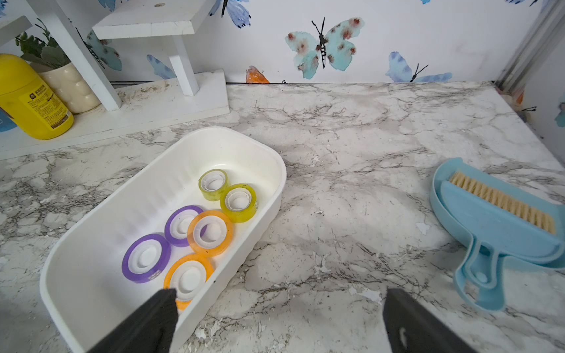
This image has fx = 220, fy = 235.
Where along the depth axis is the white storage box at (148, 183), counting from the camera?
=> 27.4 cm
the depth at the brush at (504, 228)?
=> 25.3 cm
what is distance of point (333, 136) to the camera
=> 37.9 cm
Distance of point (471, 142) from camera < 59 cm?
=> yes
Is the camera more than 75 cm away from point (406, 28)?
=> no
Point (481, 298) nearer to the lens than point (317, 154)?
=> yes
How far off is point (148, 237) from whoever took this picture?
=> 27.2 cm
